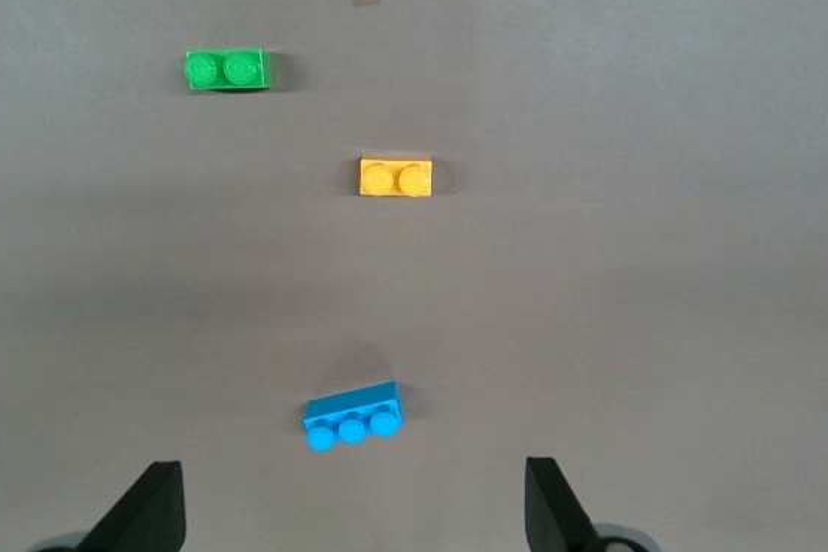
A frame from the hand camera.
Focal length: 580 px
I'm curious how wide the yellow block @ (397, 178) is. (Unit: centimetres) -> 3.3 cm
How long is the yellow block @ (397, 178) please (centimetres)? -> 6.3 cm
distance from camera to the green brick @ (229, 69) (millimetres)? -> 465 mm
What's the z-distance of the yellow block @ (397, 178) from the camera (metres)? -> 0.506 m
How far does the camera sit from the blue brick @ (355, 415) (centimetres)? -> 56.8 cm
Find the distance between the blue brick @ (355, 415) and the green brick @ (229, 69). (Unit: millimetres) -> 339 mm
